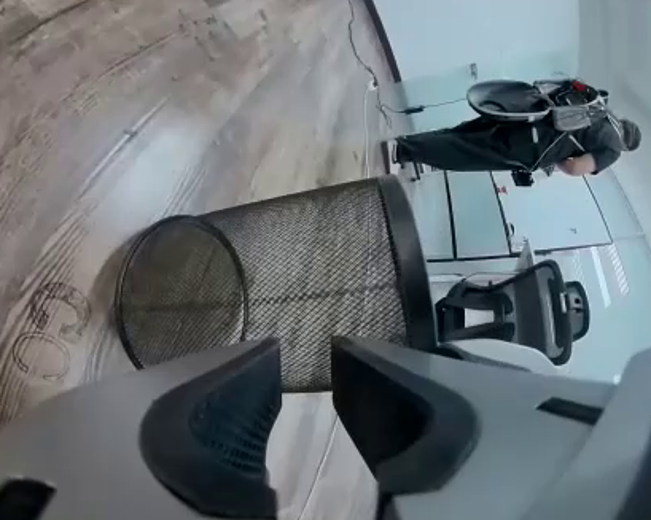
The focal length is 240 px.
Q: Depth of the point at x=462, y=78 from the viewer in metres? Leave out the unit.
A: 2.31
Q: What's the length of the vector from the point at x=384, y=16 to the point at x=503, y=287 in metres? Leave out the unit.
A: 2.98
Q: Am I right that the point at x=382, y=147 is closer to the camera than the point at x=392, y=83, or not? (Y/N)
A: Y
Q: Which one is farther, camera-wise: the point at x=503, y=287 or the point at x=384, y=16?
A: point at x=384, y=16
